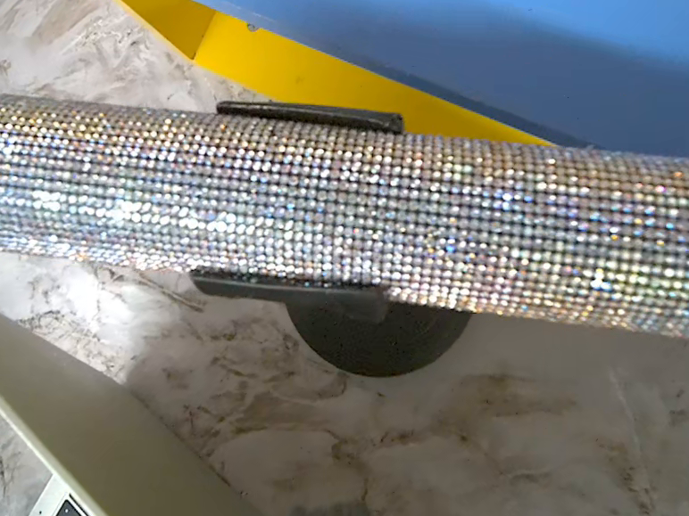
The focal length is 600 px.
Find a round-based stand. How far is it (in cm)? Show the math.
Position in the image: (393, 346)
Opposite edges: (303, 339), (456, 339)
Span in the image = 456 - 303 = 153 px
Real span: about 8.3 cm
Distance from the camera = focal length * real span / span in the image = 600 * 8.3 / 153 = 32.5 cm
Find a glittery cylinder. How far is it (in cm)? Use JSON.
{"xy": [566, 234], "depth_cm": 12.5}
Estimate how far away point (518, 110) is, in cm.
19.3
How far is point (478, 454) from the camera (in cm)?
30.3
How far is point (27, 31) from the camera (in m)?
0.47
